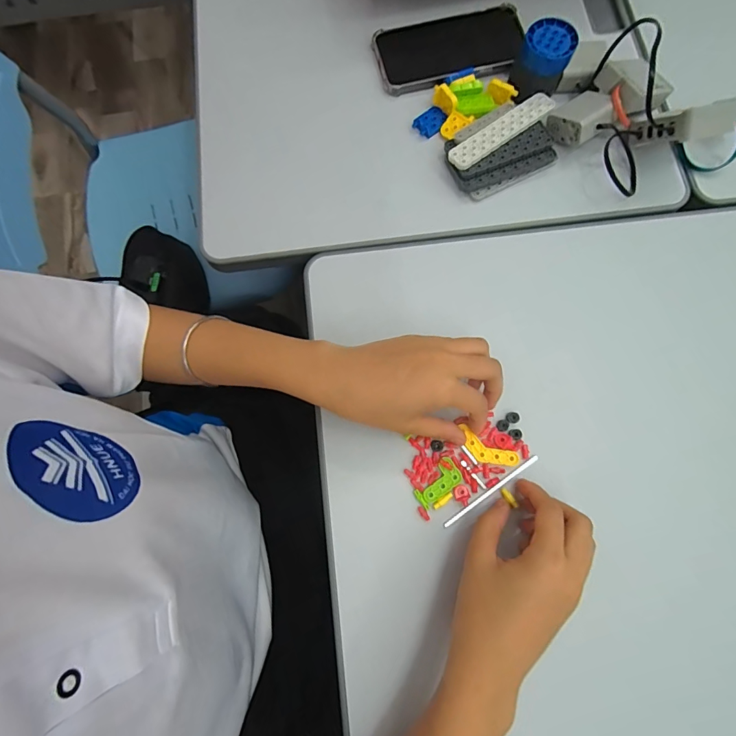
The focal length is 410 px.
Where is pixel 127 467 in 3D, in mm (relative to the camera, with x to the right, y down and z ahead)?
(-148, 62, 251)

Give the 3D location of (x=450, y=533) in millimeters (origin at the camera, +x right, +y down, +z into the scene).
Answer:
(68, 138, 340)

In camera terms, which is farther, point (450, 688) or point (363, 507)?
point (363, 507)

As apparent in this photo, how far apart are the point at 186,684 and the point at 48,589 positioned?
112 mm

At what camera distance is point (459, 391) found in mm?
298

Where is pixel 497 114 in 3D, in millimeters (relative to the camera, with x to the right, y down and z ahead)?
(133, -260, 418)

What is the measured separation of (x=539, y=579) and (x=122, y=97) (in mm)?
1721

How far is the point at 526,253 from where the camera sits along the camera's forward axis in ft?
1.384

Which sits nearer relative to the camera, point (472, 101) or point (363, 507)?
point (363, 507)

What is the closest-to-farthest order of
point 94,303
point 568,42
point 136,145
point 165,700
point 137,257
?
point 165,700 < point 94,303 < point 568,42 < point 137,257 < point 136,145

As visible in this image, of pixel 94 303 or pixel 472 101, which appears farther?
pixel 472 101

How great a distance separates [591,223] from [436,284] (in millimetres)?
161

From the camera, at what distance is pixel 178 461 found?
0.314 metres

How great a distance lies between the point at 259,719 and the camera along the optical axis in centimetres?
42.9

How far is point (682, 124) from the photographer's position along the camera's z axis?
35.8cm

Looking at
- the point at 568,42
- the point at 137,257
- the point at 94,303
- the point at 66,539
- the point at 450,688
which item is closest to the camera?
the point at 66,539

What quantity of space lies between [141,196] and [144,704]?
2.609 ft

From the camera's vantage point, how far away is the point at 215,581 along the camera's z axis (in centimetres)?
31.7

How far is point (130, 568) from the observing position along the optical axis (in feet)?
0.751

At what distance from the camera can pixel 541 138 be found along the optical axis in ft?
1.346

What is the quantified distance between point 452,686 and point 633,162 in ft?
1.621

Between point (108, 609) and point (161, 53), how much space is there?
1754mm

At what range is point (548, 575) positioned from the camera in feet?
0.863
